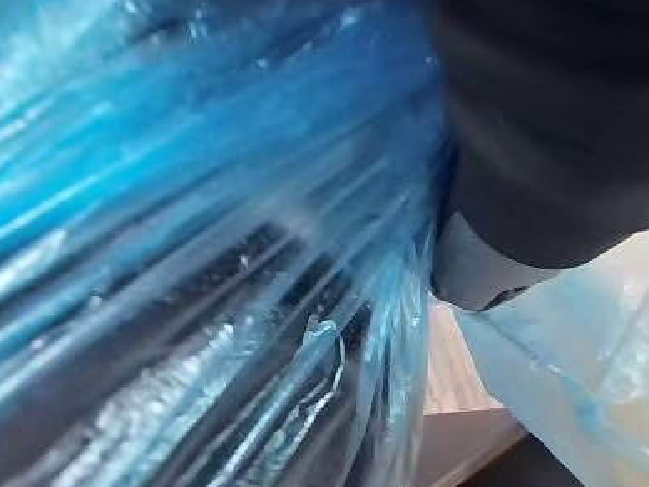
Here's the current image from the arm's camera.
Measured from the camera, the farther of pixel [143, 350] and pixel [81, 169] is pixel [143, 350].
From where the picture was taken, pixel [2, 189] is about 9.3cm away.
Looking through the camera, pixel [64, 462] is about 11.2cm away.
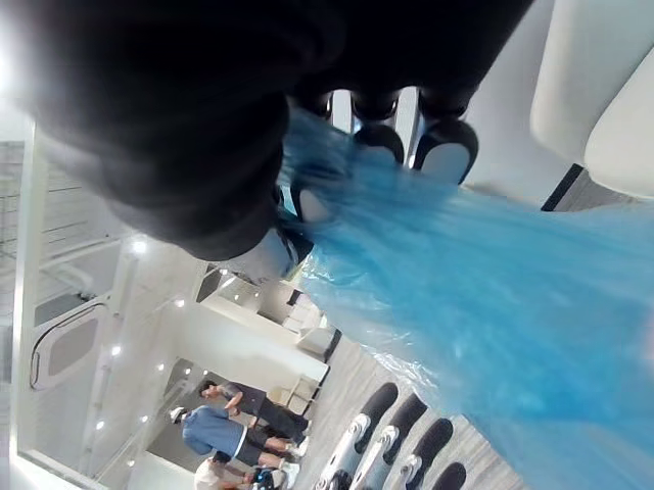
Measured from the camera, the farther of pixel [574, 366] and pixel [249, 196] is pixel [574, 366].
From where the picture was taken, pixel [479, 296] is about 10.6cm away.
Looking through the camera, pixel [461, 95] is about 9.2cm away.
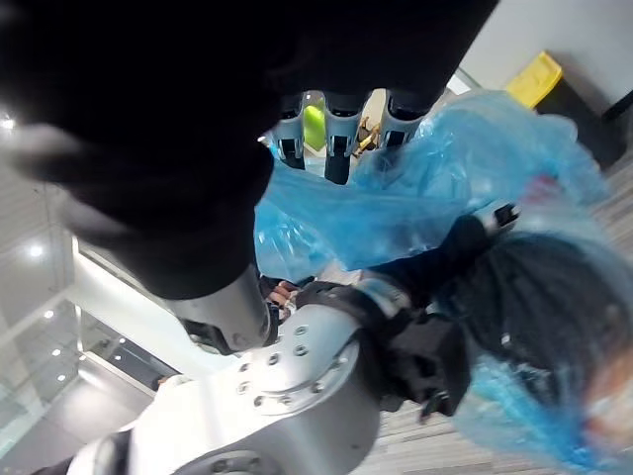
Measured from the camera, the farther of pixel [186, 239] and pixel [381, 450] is pixel [381, 450].
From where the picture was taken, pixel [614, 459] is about 15.0cm away.
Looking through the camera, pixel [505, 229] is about 18.1cm away.
